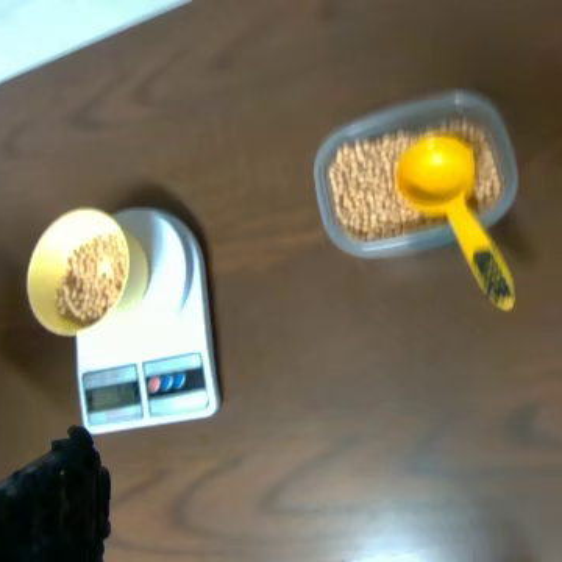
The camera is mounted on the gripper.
Estimate the straight-line distance from the gripper tips to the yellow scoop at 437,161.
Answer:
35.6 cm, roughly.
